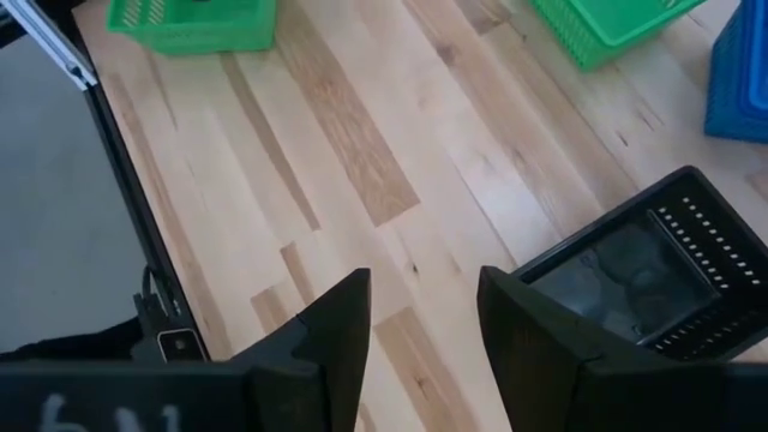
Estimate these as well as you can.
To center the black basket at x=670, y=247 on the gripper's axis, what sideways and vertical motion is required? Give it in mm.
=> Aligning the claw with the black basket at x=670, y=247 in the gripper's frame takes 222 mm right and 78 mm down.
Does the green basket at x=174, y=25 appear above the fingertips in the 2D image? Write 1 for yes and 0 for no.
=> 1.
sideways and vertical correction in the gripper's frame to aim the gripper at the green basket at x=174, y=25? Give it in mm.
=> The in-plane displacement from the gripper axis to the green basket at x=174, y=25 amounts to 218 mm left and 99 mm up.
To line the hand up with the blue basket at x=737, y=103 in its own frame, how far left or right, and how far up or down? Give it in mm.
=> The in-plane displacement from the gripper axis to the blue basket at x=737, y=103 amounts to 245 mm right and 35 mm up.
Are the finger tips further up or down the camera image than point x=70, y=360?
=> The finger tips are further up in the camera image.
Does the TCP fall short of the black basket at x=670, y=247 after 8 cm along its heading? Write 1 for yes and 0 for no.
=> 1
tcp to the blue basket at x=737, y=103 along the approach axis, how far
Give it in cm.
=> To be level with the blue basket at x=737, y=103, the gripper must still advance 19.6 cm.
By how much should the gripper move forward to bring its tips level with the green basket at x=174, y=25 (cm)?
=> In the gripper's forward direction, the gap from the tips to the green basket at x=174, y=25 measures 32.3 cm.
